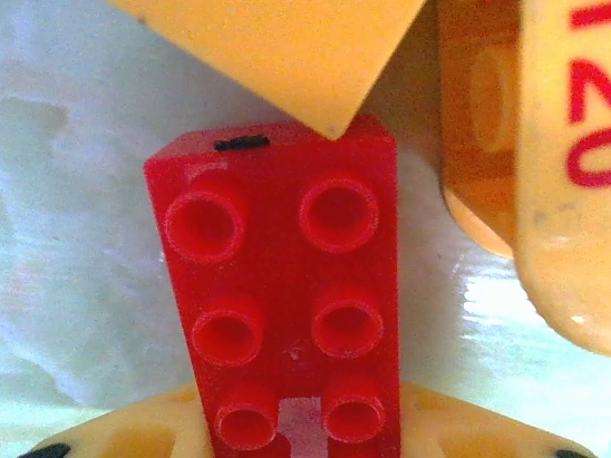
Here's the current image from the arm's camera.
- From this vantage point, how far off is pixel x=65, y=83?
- Its depth is about 2.9 in.
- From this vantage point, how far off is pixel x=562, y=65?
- Its depth is about 1.6 in.
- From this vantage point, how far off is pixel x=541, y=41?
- Its depth is about 1.6 in.
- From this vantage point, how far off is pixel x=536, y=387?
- Its depth is about 3.6 in.
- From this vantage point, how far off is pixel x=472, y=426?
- Its depth is about 2.7 in.
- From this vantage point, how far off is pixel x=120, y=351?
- Its depth is about 3.6 in.
